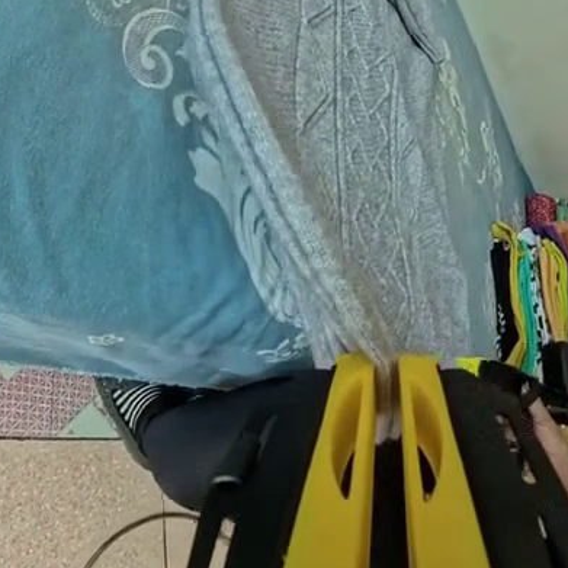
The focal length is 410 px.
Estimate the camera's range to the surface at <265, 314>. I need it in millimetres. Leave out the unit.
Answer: 276
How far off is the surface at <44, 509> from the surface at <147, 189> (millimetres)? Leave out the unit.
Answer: 615
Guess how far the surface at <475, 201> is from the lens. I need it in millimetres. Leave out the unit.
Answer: 759
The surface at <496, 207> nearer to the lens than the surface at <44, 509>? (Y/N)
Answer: N
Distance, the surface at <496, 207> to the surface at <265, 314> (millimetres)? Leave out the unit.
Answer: 870
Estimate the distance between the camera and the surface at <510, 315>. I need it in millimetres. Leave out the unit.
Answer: 756
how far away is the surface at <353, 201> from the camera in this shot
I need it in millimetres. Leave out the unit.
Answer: 351
